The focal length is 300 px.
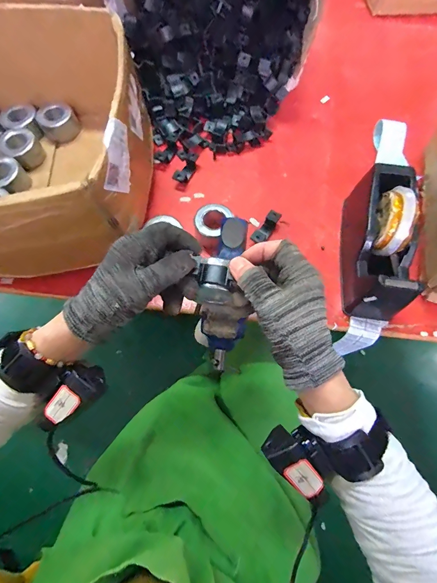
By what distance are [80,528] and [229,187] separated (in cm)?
56.1

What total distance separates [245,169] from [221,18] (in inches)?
9.91

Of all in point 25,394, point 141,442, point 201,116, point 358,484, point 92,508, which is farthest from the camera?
point 201,116

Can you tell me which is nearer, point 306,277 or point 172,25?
point 306,277

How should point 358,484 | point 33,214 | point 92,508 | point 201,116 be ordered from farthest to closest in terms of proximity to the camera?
1. point 201,116
2. point 92,508
3. point 33,214
4. point 358,484

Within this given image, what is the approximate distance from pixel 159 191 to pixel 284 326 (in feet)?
1.253

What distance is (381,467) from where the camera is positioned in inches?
9.39

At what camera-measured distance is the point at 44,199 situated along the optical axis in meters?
0.317

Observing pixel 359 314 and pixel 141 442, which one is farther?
pixel 141 442

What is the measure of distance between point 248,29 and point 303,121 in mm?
177

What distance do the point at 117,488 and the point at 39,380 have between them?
0.263 m

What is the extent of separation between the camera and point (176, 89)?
1.750ft

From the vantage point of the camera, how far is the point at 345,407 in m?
0.242

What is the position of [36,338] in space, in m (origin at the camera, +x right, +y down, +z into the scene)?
(-0.164, 0.042, 0.271)

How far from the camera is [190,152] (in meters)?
0.546

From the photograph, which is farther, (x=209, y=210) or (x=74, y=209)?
(x=209, y=210)

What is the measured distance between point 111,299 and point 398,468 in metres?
0.271

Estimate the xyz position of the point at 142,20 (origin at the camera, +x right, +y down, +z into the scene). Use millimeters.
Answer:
(-134, -477, 531)

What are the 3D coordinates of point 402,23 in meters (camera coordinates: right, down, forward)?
(0.414, -0.603, 0.678)

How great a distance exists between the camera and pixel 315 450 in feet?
0.849

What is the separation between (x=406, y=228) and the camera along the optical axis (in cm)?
37.2

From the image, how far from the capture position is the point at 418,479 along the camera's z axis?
0.248m

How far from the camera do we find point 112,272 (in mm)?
261
